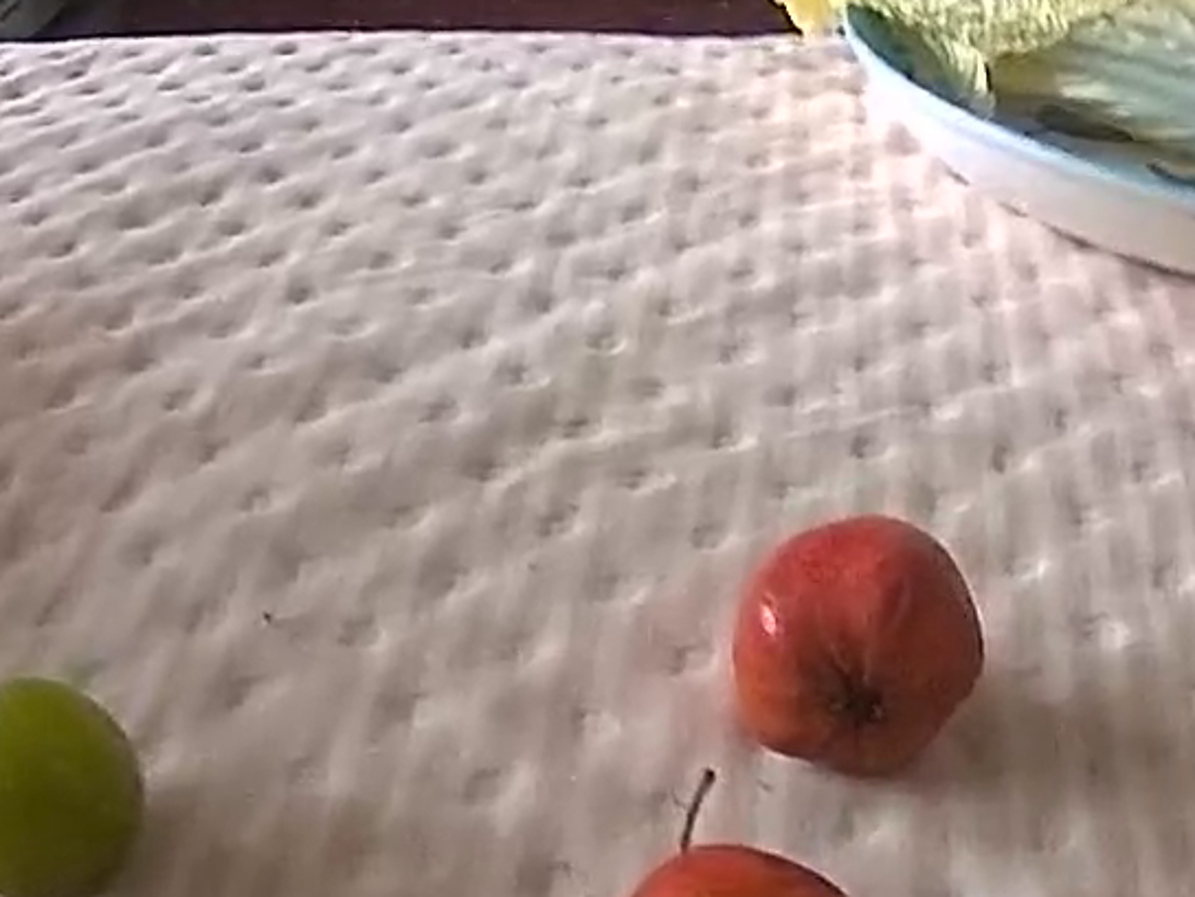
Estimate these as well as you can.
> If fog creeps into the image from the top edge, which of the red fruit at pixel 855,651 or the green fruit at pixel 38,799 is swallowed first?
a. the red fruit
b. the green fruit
a
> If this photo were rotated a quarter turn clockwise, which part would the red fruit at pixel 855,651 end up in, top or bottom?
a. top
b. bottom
b
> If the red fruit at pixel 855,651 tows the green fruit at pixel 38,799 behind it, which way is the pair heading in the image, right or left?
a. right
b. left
a
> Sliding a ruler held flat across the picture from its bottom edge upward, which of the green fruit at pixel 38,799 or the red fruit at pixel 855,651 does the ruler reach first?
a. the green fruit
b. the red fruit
a
